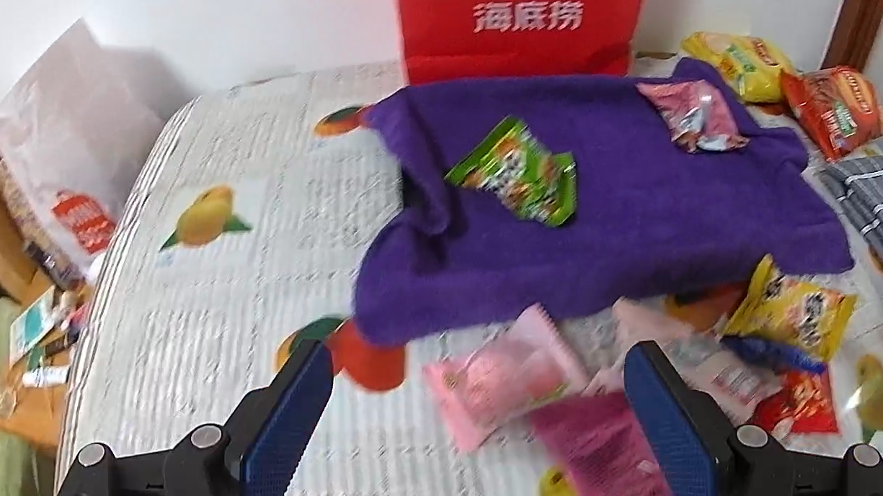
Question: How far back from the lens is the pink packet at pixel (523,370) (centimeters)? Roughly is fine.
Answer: 22

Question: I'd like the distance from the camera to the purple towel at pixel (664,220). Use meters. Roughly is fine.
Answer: 0.31

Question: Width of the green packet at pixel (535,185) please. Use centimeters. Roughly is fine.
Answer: 5

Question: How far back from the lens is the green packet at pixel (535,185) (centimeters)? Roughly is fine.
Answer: 29

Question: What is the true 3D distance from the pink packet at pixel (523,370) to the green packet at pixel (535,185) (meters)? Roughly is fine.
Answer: 0.12

